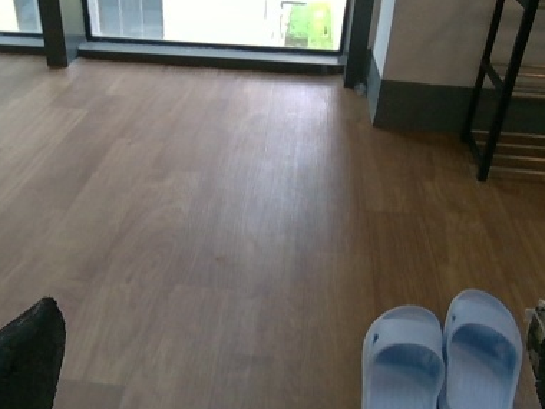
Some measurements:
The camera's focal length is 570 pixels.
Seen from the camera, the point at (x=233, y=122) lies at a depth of 137.3 cm.
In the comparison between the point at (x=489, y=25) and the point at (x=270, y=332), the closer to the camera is the point at (x=270, y=332).
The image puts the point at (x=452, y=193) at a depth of 114.5 cm.
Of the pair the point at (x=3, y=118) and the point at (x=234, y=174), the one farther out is the point at (x=3, y=118).
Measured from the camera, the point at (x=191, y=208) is 103.9 cm away.
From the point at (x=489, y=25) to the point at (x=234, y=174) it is 65.9 cm.
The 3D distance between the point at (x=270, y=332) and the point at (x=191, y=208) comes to 33.0 cm.
